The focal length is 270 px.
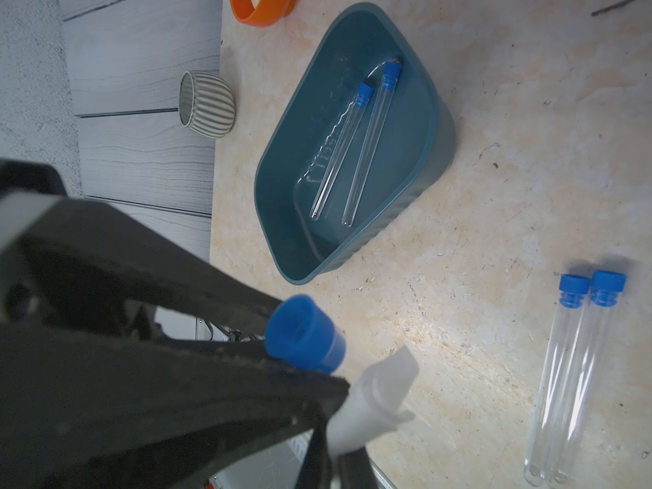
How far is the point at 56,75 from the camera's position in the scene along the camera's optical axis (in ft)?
1.54

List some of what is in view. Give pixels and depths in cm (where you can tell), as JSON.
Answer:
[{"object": "test tubes", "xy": [563, 381], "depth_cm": 18.9}, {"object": "white cloth", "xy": [374, 394]}]

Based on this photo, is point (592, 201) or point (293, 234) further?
point (293, 234)

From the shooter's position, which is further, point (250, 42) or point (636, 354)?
point (250, 42)

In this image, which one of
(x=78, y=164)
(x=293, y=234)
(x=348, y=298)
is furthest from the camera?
(x=78, y=164)

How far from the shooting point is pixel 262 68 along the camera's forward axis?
450 mm

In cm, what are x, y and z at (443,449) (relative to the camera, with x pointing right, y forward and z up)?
(11.9, 26.1, -19.3)

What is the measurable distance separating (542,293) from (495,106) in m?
0.14

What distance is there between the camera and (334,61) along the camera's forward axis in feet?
0.88

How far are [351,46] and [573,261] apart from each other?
24.4cm

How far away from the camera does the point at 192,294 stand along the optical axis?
66 mm

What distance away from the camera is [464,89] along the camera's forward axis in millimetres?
235

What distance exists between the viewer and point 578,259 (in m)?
0.18

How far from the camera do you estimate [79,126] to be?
503mm

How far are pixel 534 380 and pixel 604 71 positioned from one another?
206mm

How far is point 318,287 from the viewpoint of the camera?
0.39m

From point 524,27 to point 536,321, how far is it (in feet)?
0.67

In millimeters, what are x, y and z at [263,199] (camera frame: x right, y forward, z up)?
(-81, 365, 53)
